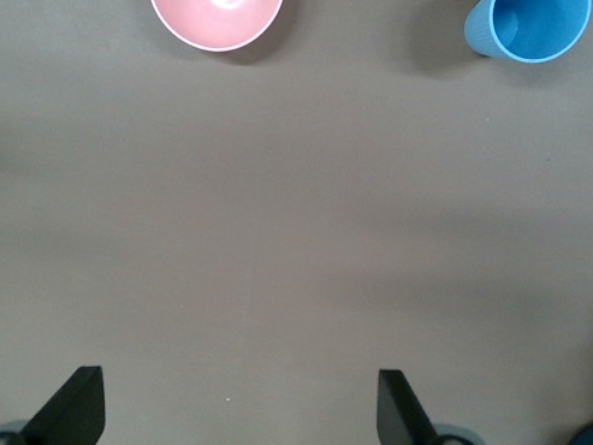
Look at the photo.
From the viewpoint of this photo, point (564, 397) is 61.0cm away.
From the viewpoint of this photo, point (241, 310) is 58.9cm away.
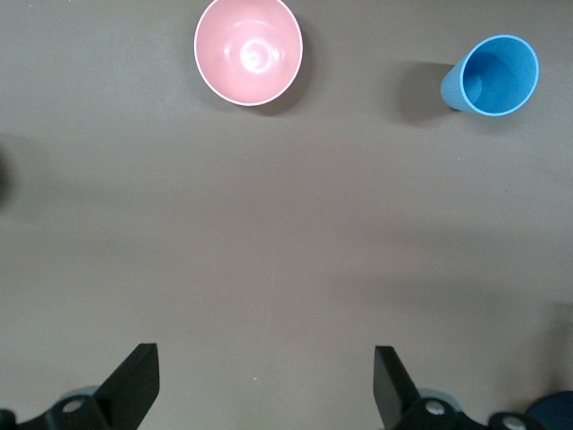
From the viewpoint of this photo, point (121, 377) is 12.1cm away.
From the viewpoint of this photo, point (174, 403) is 64.2cm away.
